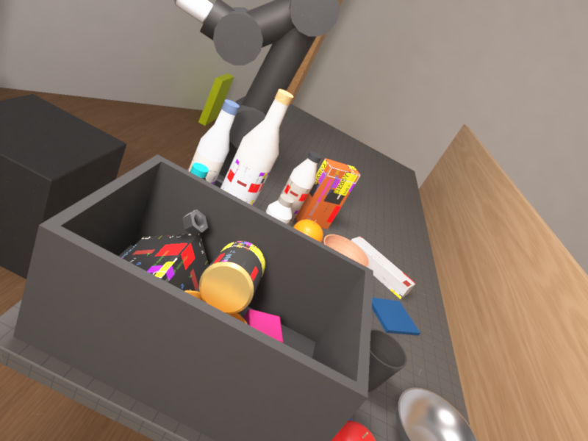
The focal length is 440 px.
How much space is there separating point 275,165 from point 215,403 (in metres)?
0.905

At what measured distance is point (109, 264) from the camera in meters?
0.450

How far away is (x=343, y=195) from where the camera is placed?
1.084m

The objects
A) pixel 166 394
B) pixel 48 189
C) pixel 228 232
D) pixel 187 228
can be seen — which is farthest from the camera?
pixel 48 189

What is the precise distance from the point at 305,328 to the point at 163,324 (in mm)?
325

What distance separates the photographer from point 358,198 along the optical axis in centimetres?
142.3

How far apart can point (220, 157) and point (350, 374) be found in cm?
53.3

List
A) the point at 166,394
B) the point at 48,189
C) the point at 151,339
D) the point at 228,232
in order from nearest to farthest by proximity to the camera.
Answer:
1. the point at 151,339
2. the point at 166,394
3. the point at 228,232
4. the point at 48,189

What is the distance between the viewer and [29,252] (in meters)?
1.563

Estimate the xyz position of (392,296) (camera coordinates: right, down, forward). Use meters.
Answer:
(0.224, 0.174, 1.009)

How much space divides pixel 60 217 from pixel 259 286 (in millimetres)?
340

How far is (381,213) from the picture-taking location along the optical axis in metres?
1.404

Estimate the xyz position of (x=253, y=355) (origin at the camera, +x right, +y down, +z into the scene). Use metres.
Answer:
(-0.043, 0.142, 0.464)

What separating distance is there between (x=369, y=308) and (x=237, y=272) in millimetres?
185

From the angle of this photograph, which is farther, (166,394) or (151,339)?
(166,394)

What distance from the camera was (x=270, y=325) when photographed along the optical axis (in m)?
0.657

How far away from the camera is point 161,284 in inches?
17.99

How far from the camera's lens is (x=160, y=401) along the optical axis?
1.709ft

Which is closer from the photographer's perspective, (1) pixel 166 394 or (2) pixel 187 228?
(1) pixel 166 394

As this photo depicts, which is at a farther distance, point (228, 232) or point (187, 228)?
point (228, 232)

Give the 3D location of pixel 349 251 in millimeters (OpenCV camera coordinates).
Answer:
(132, 73, 1052)

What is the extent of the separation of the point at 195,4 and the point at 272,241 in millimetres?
504

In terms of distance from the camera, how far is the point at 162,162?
2.190ft
